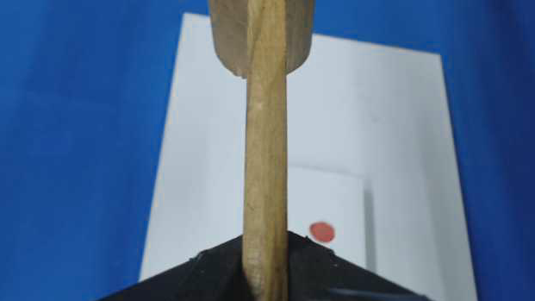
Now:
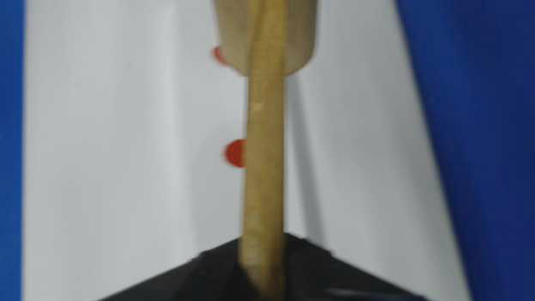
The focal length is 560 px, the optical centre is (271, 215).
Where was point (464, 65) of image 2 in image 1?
[520, 273]
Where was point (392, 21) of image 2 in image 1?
[462, 222]
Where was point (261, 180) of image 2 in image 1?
moved
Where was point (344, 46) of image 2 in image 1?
[419, 236]
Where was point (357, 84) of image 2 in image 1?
[425, 272]
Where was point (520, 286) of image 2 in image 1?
out of view
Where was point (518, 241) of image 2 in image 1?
out of view
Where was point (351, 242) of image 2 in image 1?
out of view
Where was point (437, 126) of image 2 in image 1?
out of view
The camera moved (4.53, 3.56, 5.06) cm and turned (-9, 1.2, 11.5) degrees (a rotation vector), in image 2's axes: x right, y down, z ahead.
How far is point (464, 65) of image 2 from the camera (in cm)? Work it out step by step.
Match in image 1: (520, 273)
Lens distortion: small
Corrected for the turn = (520, 273) rotated by (9, -1.2, -11.5) degrees = (505, 136)
Disparity in y = 136 - 65 = 71 px
Pixels from centre = 136 - 215 = -79 px
Depth = (focal length × move down - pixels from centre × move ahead) / disparity = (560 × 3.56 - (-79) × 5.06) / 71 = (1993.6 - (-399.74)) / 71 = 2393.34 / 71 = 33.7 cm
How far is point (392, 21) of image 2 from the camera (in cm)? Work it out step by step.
Match in image 1: (462, 222)
Lens distortion: small
Corrected for the turn = (462, 222) rotated by (9, -1.2, -11.5) degrees = (441, 97)
Disparity in y = 97 - 21 = 76 px
Pixels from centre = 97 - 215 = -118 px
Depth = (focal length × move down - pixels from centre × move ahead) / disparity = (560 × 3.56 - (-118) × 5.06) / 76 = (1993.6 - (-597.08)) / 76 = 2590.68 / 76 = 34.1 cm
